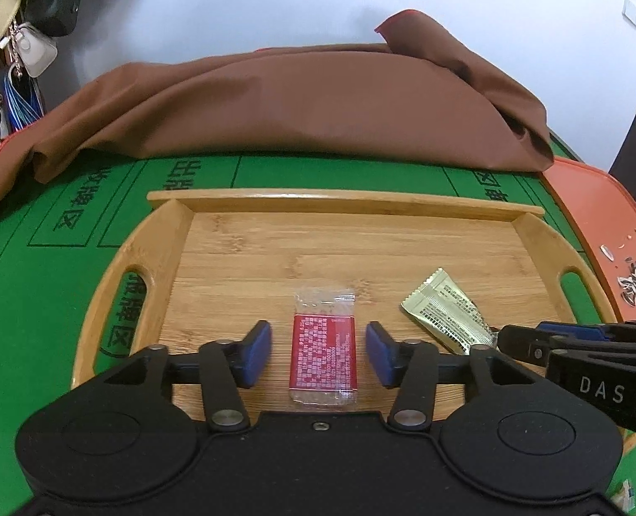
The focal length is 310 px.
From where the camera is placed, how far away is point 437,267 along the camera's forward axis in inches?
8.80

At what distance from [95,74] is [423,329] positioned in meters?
1.079

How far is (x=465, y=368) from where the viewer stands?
0.090 m

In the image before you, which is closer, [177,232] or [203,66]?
[177,232]

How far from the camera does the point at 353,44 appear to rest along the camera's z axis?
0.441 metres

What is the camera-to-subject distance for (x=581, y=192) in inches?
13.43

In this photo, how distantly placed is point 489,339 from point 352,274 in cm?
10.3

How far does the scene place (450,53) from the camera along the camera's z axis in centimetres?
41.5

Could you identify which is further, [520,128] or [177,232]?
[520,128]

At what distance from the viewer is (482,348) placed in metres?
0.092

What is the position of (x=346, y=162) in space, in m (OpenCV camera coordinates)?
(0.031, -0.105, 0.328)

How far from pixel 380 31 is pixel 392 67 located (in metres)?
0.252

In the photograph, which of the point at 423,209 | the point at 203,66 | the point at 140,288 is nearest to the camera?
the point at 140,288

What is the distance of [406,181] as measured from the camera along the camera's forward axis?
12.38 inches

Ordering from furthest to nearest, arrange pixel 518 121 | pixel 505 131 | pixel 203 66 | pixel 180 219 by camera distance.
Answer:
pixel 518 121 > pixel 505 131 > pixel 203 66 > pixel 180 219

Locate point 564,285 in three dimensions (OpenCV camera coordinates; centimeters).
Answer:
(22.4, 2.6, 21.6)

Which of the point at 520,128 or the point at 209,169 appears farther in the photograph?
the point at 520,128

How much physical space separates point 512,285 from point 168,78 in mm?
405

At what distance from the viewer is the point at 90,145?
0.883ft

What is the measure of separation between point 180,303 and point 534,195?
414 millimetres

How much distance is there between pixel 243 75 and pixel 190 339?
0.274 m

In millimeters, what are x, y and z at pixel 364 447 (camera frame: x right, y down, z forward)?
(9, 37, 52)

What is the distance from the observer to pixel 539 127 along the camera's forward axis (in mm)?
356
